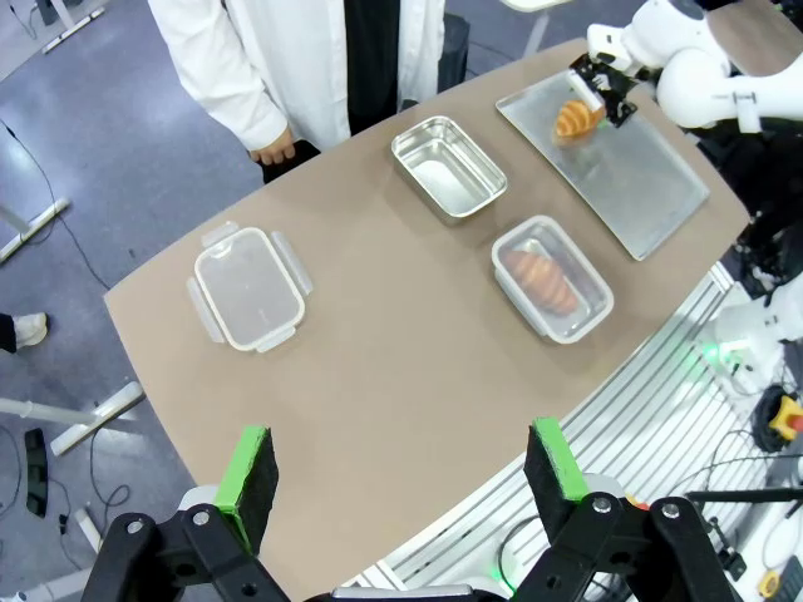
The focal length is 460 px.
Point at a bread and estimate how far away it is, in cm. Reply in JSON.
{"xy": [540, 276], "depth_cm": 71.6}
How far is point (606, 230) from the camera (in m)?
0.762
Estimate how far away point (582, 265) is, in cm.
67.3
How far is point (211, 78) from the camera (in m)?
0.601
